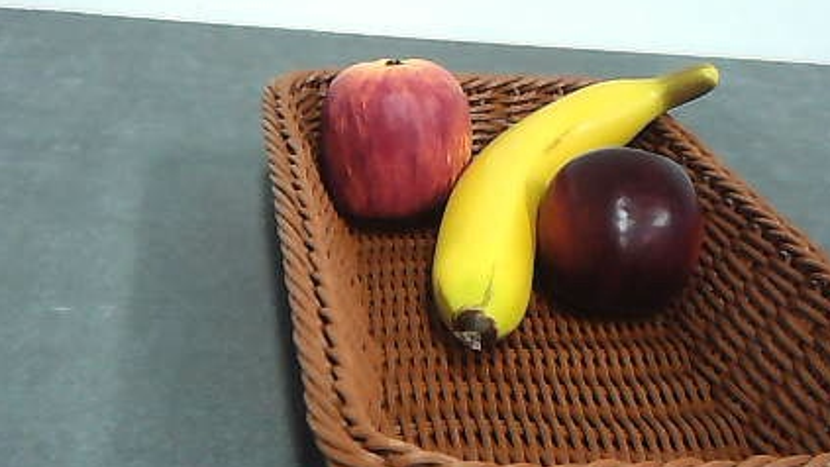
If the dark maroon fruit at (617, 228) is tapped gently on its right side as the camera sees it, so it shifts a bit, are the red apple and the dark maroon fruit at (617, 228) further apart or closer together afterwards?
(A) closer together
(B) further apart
(A)
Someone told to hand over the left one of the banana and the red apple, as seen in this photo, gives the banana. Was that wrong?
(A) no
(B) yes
(B)
